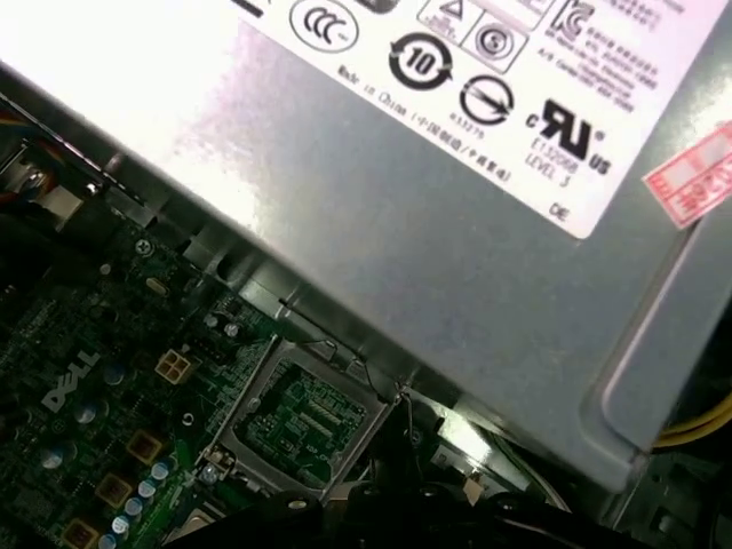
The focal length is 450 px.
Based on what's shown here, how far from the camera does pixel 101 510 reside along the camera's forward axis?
0.540 ft

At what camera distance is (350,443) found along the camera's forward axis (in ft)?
0.584

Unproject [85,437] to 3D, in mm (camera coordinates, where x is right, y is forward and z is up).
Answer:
(-108, 172, -60)

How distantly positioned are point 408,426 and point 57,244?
5.71 inches

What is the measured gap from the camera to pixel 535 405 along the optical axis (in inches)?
1.73

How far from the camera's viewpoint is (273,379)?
18.0cm

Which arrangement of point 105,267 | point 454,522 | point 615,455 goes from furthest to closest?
1. point 105,267
2. point 454,522
3. point 615,455

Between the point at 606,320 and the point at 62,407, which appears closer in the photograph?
the point at 606,320

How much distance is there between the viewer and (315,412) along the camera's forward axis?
17.9 centimetres

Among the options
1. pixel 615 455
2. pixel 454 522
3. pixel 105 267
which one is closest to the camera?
pixel 615 455

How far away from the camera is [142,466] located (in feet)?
0.549

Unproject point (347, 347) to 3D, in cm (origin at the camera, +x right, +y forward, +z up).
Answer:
(-0.8, 18.7, -2.8)

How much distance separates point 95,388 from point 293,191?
170 mm

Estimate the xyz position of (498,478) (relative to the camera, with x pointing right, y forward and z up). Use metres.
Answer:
(0.053, 0.183, -0.081)

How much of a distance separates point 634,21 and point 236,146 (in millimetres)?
47

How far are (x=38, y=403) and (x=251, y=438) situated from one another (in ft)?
0.272

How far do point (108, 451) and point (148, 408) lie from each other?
0.068 ft

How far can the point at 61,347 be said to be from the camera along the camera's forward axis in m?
0.176

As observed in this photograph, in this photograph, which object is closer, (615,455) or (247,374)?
(615,455)

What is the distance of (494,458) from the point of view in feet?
0.613

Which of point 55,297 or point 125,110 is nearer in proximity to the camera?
point 125,110

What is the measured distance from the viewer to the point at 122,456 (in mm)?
170

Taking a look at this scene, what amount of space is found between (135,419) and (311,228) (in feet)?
0.539
